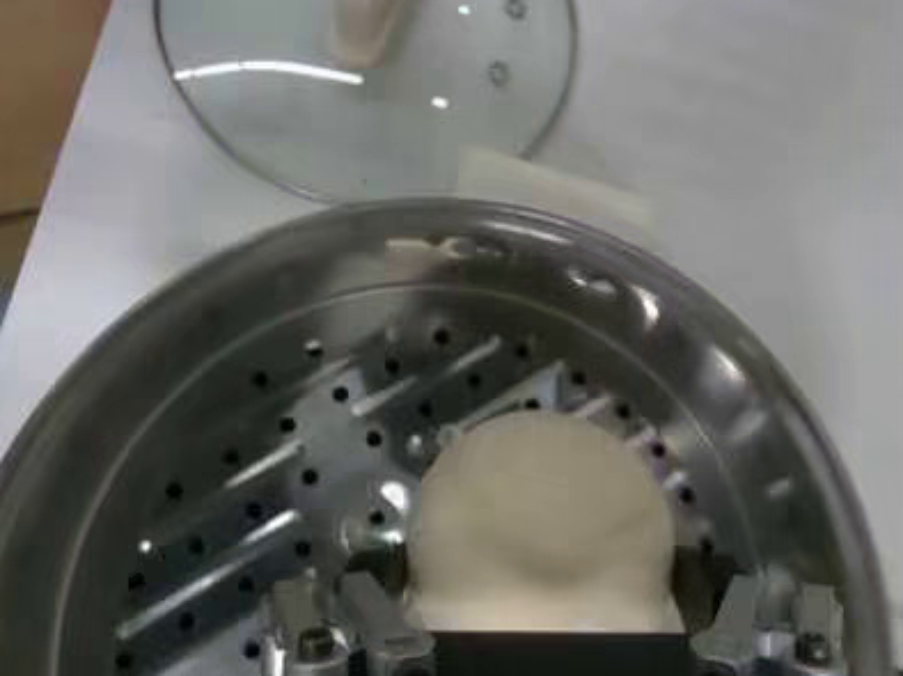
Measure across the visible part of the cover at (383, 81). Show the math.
Real size ≈ 25.1 cm
Opposite edges: (175, 81), (571, 81)
Size in pixels = 571 − 175 = 396 px
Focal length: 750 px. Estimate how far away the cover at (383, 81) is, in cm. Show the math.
Distance = focal length × real size / size in pixels = 750 × 25.1 / 396 = 47.5 cm
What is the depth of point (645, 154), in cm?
49.9
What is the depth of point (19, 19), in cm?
113.8
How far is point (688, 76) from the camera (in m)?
0.515
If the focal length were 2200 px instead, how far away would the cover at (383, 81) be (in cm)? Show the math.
Distance = focal length × real size / size in pixels = 2200 × 25.1 / 396 = 139.4 cm
